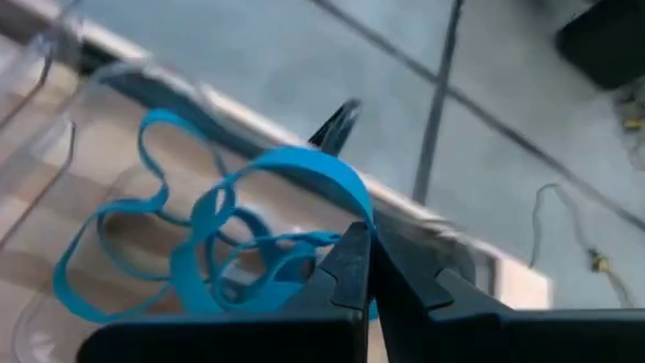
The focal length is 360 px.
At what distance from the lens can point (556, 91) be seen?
2425mm

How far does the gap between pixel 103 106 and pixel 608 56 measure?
10.731 feet

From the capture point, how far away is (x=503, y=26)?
7.807 feet

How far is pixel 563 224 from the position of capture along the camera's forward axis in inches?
76.44

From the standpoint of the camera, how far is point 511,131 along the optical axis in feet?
6.572

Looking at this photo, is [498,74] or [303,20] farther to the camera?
[498,74]

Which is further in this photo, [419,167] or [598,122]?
[598,122]

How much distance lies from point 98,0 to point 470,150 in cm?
167.7

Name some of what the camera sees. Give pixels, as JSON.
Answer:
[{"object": "blue rubber band", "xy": [301, 157]}]

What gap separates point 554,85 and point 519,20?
544mm

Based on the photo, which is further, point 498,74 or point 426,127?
point 498,74

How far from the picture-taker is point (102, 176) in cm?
25.5

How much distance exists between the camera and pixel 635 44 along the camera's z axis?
7.627 ft

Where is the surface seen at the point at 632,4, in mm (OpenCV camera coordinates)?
(2003, -1140, 2163)

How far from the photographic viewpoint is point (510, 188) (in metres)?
1.835

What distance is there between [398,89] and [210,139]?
1526 millimetres

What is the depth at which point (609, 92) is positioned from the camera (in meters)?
2.795

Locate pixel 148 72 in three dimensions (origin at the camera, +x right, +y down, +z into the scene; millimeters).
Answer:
(-133, -84, 278)
